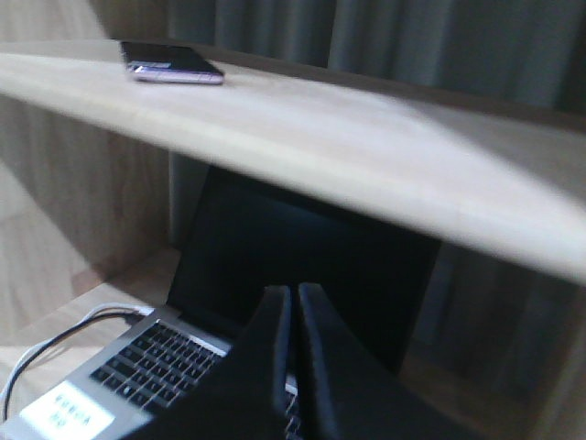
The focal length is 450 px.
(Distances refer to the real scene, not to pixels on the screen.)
The estimated distance from the point at (568, 100) to the point at (327, 71) is 268 millimeters.
The distance from the point at (176, 306) to the point at (493, 267) is 402 millimeters.
The range from the camera to the point at (493, 267) is 553 millimeters.
The point at (73, 295) lies at roughly 607 millimeters from the camera.
distance from the point at (132, 75) to the point at (80, 131) is roughly 223 millimeters
The distance between the lens and the point at (80, 131) is 540 millimeters.
Between the point at (132, 75) and the point at (327, 71), the one lying at greater depth is the point at (327, 71).
The point at (176, 306) has a depth from the camera of 599 millimeters.
